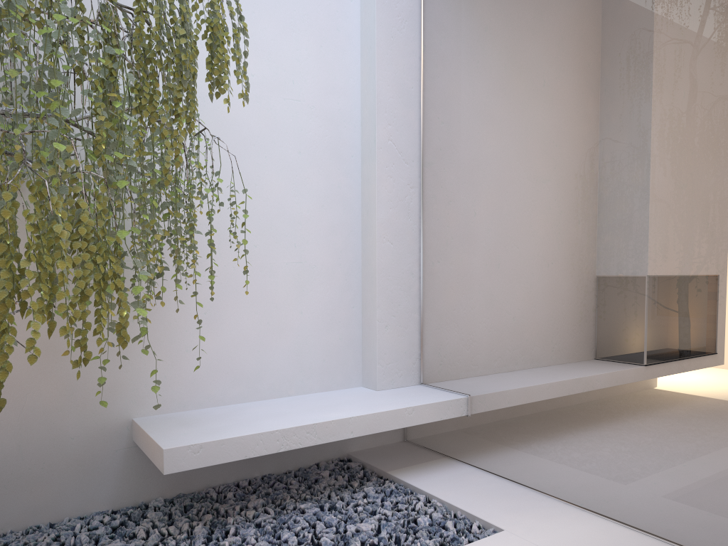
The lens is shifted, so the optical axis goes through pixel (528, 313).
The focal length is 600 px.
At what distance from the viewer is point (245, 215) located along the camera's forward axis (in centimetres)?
251

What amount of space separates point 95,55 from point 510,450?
227cm

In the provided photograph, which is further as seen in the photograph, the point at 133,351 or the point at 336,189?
the point at 336,189

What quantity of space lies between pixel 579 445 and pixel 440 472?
0.91 m

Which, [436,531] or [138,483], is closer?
[436,531]

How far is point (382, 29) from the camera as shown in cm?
336

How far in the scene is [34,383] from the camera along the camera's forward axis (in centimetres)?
257

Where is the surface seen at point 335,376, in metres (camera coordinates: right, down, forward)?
(-1.14, 0.37, 3.48)

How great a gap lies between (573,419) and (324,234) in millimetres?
1802

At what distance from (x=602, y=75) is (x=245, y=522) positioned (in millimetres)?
2453

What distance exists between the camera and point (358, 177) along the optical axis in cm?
351

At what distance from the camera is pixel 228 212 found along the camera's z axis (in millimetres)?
3049

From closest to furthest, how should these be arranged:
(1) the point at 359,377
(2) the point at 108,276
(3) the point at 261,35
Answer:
(2) the point at 108,276 < (3) the point at 261,35 < (1) the point at 359,377

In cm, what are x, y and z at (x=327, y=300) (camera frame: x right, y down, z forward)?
(-118, -7, 342)

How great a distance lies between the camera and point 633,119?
2.39m

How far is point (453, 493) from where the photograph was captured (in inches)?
113

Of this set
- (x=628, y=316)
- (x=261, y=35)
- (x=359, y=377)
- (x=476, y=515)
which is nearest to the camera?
(x=628, y=316)

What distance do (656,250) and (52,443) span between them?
2720 millimetres

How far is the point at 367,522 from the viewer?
2587mm

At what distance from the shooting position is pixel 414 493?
2972 mm

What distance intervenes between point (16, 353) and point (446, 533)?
6.51ft

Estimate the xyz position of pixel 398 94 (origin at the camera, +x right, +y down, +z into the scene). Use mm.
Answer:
(-796, -1264, 3446)

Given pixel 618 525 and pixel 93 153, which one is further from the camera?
pixel 618 525
